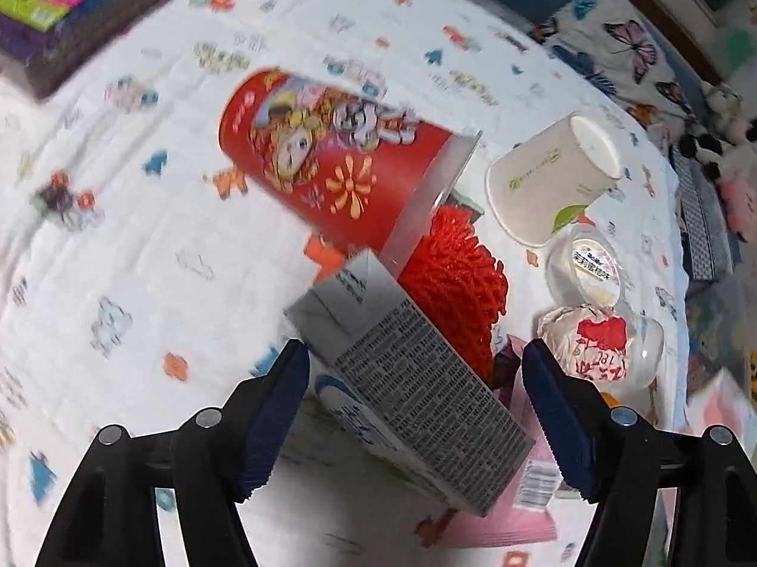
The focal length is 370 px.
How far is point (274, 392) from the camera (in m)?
0.084
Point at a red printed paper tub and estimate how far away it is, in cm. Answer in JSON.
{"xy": [366, 171], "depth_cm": 14.1}
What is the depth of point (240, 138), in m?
0.154
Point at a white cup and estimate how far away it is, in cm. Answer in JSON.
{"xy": [569, 162], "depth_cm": 20.2}
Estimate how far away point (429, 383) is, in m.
0.125
